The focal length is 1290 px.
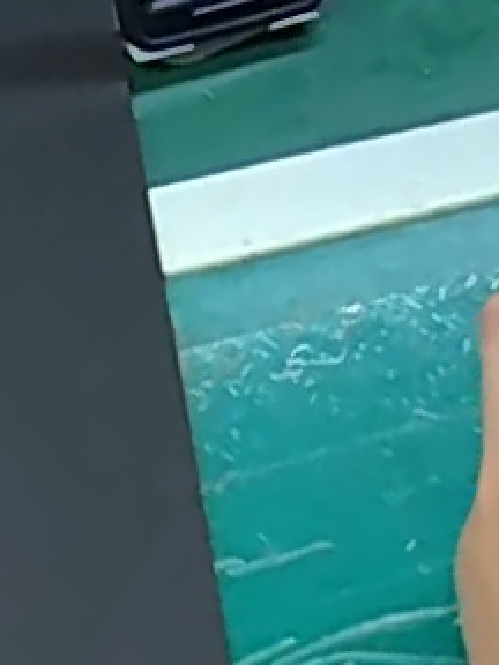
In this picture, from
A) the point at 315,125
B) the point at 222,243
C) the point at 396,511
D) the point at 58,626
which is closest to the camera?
the point at 58,626

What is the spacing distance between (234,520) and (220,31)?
0.204 meters

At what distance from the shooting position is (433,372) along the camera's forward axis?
0.379 m

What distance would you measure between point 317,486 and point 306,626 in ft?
0.134

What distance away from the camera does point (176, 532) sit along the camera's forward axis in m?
0.343

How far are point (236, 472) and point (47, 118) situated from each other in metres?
0.142

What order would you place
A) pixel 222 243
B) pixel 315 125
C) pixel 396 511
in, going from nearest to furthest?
1. pixel 396 511
2. pixel 222 243
3. pixel 315 125

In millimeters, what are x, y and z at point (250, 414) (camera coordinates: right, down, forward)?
(0, 23, 367)

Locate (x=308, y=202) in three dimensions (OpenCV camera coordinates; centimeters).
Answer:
(1.9, -4.2, 41.3)

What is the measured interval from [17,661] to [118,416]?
7.5cm

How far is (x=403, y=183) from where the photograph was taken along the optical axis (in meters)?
0.422

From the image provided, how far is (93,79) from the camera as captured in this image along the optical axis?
0.449 m

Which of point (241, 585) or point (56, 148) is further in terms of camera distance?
point (56, 148)

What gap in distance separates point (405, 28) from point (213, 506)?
0.234 meters

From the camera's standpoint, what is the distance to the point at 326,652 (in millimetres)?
327

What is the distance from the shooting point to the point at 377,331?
38.5 cm

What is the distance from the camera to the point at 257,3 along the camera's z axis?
47.6cm

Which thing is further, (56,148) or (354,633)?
(56,148)

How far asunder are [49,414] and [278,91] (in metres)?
0.171

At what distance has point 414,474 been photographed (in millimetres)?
361

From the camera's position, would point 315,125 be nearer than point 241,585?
No

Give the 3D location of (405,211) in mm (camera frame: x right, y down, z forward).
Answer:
(49, -39, 419)

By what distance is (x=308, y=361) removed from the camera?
37.8 centimetres
